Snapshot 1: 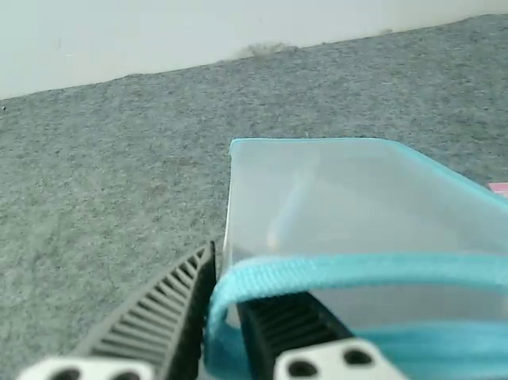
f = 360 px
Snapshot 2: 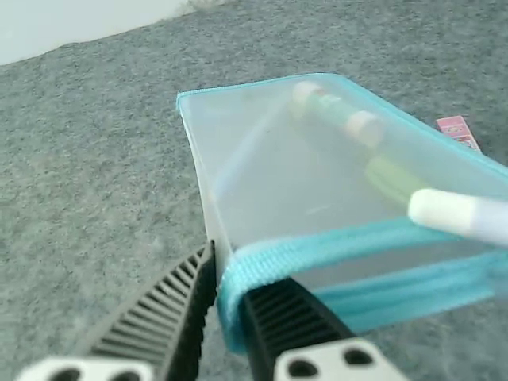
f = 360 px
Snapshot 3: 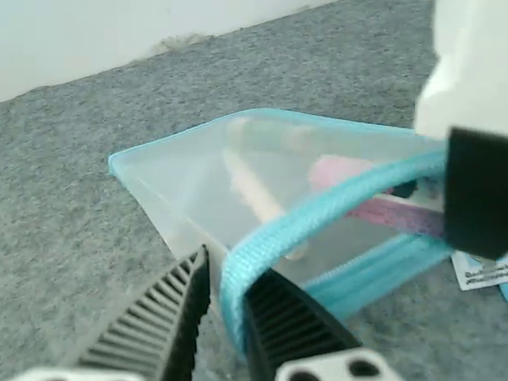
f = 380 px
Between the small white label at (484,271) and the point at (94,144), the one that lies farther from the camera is the point at (94,144).
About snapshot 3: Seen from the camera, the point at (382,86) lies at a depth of thirty-three centimetres.
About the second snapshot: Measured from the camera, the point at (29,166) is twenty-eight centimetres away.
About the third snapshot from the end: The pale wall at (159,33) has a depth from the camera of forty-one centimetres.
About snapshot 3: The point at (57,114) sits thirty-seven centimetres from the camera.
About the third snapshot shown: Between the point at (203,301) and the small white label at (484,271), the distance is sixteen centimetres.
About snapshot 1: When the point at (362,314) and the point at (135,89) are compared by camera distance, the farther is the point at (135,89).
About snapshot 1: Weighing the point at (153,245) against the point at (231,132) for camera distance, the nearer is the point at (153,245).
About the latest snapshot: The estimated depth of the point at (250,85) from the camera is thirty-six centimetres.
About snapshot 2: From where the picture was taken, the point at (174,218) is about twenty-three centimetres away.
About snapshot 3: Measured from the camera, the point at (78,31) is thirty-nine centimetres away.
